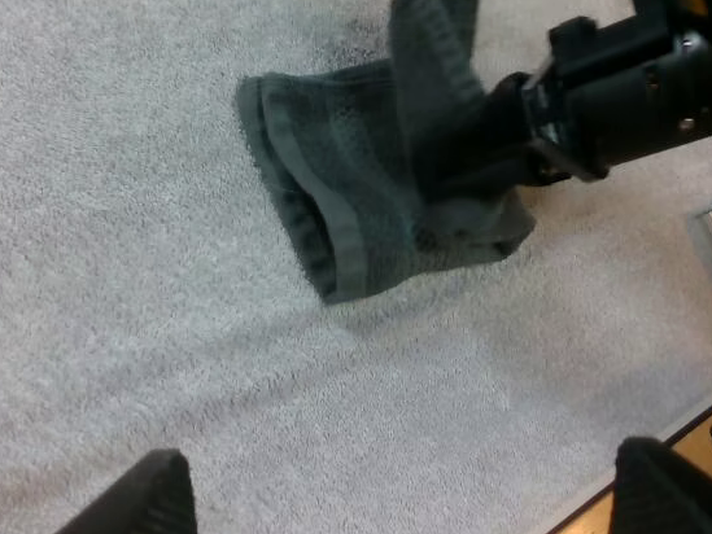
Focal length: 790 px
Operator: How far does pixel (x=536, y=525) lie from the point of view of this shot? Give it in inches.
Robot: Roughly 17.6 in from the viewpoint.
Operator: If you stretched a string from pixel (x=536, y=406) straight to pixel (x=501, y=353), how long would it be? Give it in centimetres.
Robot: The distance is about 3.9 cm.
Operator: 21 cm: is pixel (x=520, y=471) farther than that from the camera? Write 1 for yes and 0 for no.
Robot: 1
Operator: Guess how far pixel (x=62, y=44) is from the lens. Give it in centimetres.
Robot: Roughly 40.4 cm from the viewpoint.
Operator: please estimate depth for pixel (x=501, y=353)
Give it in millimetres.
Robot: About 476 mm from the camera.
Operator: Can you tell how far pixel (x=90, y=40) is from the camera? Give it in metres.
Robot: Around 0.412 m.
